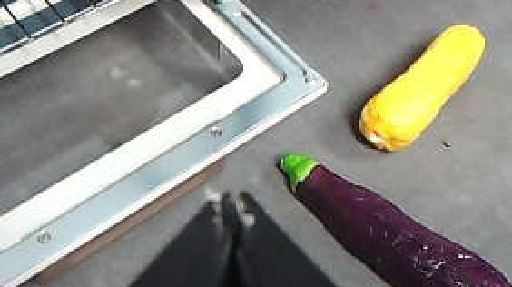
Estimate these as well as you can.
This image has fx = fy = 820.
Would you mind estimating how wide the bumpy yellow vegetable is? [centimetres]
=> around 3.2 cm
